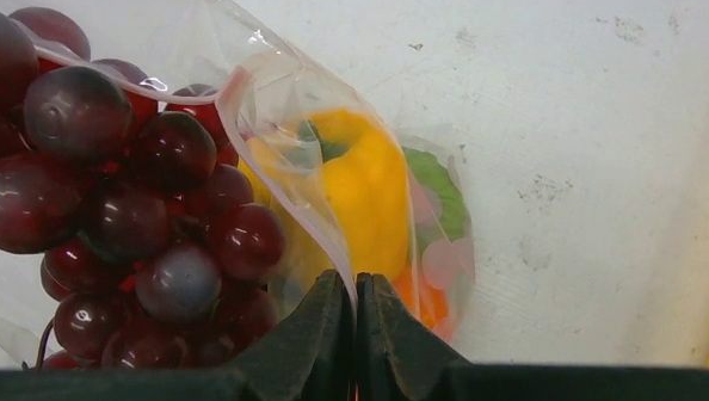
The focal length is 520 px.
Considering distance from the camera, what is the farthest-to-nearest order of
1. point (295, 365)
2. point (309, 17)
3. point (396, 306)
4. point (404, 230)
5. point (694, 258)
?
point (309, 17) → point (694, 258) → point (404, 230) → point (396, 306) → point (295, 365)

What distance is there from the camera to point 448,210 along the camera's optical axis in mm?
330

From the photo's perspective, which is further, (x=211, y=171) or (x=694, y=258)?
(x=694, y=258)

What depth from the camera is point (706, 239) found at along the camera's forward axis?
34.0cm

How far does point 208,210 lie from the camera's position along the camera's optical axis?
0.447 feet

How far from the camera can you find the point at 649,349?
327mm

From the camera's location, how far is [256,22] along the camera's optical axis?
1.401 ft

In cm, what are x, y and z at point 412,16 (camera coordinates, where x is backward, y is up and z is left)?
(-42.5, 15.0, -4.7)

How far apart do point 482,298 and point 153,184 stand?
27.7 centimetres

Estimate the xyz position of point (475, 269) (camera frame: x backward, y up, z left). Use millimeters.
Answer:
(-360, -48, -85)

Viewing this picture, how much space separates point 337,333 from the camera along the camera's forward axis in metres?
0.102

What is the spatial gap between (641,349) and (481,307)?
104 mm

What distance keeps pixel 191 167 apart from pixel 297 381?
71mm

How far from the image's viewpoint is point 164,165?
122 millimetres

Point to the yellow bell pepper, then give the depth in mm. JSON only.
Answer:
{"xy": [362, 186], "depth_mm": 199}

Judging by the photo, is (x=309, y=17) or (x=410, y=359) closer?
(x=410, y=359)

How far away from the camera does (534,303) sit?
0.347 meters

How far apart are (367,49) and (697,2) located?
253mm
